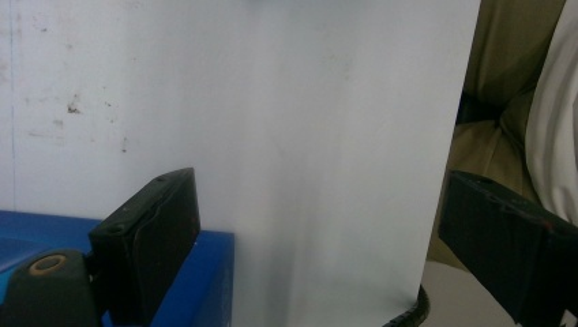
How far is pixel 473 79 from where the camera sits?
1.117 ft

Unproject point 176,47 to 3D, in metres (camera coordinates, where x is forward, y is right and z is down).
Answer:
(0.192, -0.074, -0.076)

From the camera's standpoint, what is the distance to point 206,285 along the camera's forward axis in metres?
0.150

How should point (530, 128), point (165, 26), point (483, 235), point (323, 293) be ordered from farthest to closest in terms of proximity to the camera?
point (530, 128)
point (323, 293)
point (165, 26)
point (483, 235)

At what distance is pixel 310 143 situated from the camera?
0.202 meters

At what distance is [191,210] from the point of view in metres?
0.093

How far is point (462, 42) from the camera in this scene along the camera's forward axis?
7.58 inches

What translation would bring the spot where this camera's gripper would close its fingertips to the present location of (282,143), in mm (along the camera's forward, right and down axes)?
(89, -14, -21)

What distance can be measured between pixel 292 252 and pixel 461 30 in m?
0.189

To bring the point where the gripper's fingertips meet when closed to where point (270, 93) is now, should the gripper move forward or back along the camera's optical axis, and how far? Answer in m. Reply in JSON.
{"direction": "forward", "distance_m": 0.083}

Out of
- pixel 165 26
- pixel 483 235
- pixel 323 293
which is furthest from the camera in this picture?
pixel 323 293

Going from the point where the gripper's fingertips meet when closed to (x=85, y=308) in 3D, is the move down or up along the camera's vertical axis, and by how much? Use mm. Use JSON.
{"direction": "down", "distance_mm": 19}

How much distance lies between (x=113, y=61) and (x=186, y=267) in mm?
141

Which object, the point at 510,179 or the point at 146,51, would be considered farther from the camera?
the point at 510,179

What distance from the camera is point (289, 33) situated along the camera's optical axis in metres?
0.191

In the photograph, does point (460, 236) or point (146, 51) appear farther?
point (146, 51)

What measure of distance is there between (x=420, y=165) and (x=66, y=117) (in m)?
0.245

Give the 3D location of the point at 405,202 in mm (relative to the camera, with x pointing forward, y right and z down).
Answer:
(209, 82, 27)

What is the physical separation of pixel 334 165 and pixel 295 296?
0.103 metres

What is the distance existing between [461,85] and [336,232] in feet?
0.431

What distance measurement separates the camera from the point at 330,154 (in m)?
0.204

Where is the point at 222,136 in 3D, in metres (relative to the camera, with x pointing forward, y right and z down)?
(0.201, -0.045, -0.018)

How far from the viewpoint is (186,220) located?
0.293 ft

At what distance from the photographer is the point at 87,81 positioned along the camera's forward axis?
0.641 ft

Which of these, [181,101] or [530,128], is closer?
[181,101]

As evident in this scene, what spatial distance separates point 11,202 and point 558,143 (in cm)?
44.1

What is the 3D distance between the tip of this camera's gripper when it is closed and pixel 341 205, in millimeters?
102
